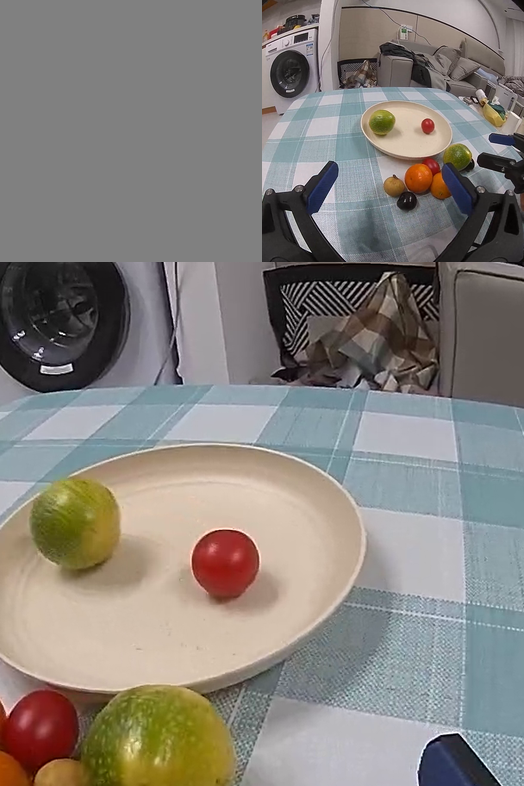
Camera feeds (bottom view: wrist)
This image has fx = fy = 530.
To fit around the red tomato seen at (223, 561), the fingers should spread 0.031 m.
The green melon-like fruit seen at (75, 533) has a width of 0.048 m.
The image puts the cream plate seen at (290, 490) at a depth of 0.297 m.
